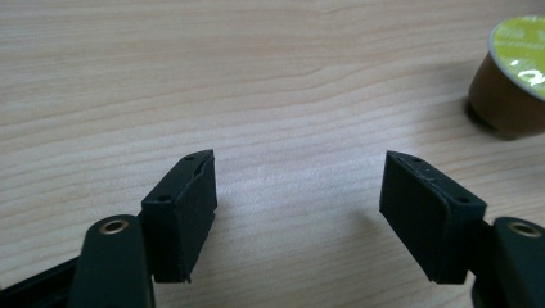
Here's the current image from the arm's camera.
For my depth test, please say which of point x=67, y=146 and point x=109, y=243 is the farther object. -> point x=67, y=146
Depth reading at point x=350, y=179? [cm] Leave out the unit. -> 12.1
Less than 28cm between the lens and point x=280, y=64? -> Yes.
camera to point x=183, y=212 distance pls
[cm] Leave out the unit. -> 6.7
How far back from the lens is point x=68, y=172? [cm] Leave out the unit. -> 11.7
